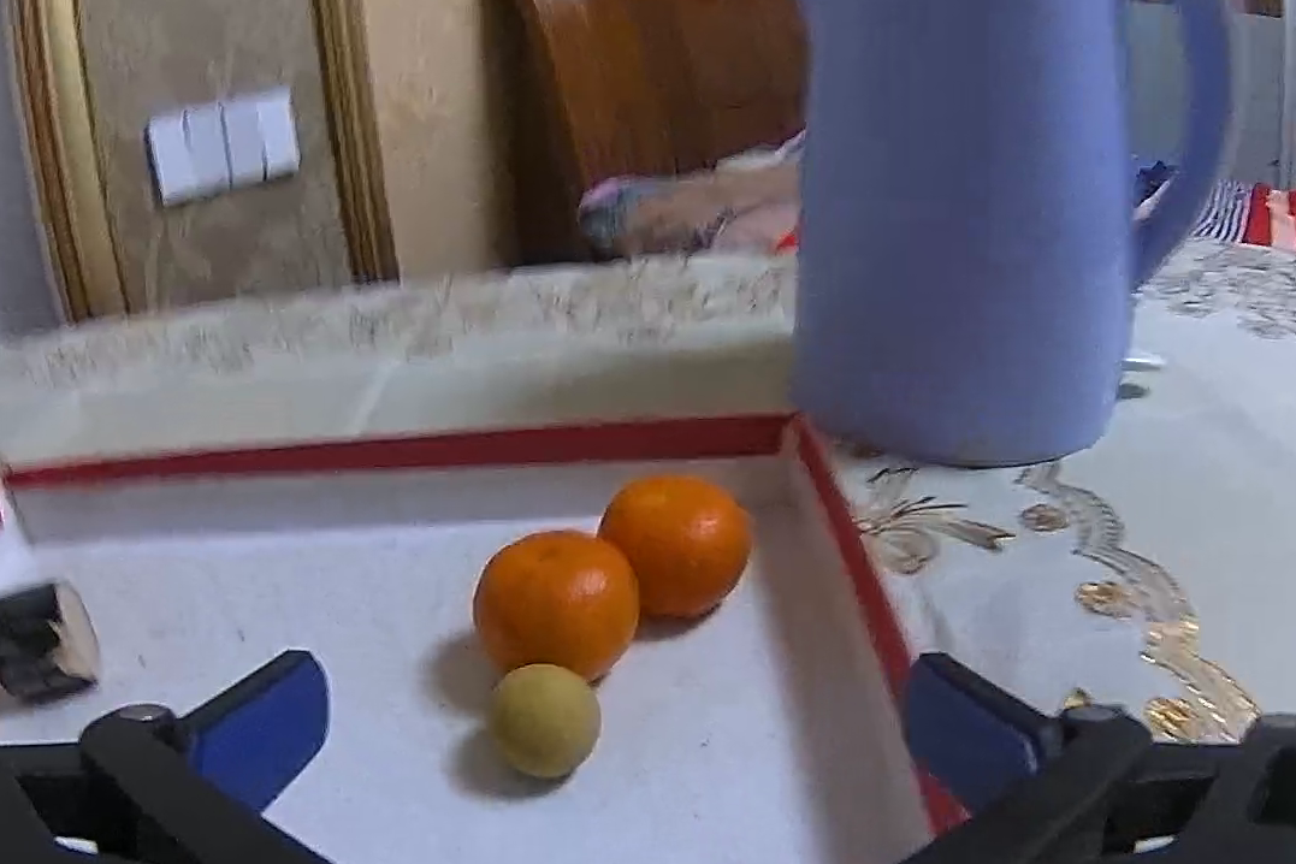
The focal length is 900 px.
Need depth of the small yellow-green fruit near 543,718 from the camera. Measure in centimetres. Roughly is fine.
20
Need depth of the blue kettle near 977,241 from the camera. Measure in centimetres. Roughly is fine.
31
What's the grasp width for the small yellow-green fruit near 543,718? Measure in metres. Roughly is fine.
0.03
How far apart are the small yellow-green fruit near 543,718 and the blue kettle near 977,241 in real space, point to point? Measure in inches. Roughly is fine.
9
